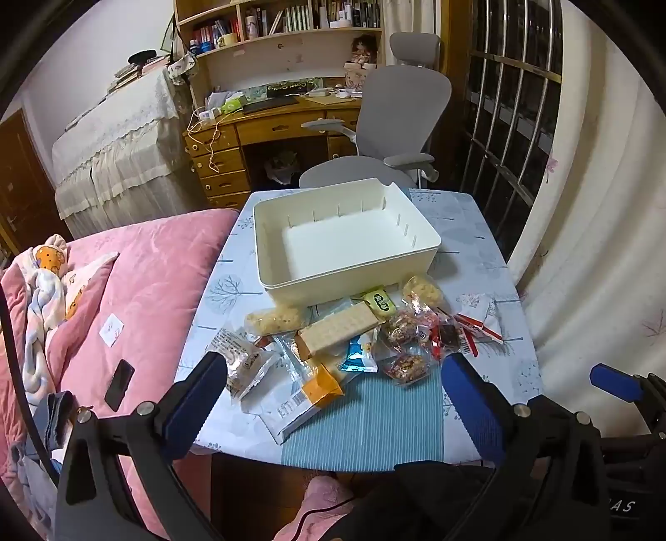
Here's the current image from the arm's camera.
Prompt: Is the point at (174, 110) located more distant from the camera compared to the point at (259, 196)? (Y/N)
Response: Y

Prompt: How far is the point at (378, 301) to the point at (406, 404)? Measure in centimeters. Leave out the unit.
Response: 18.1

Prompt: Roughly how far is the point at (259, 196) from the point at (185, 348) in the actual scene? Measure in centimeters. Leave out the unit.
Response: 47.8

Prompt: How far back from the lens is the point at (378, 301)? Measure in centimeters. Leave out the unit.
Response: 43.6

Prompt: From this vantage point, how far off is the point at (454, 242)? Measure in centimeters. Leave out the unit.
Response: 53.7

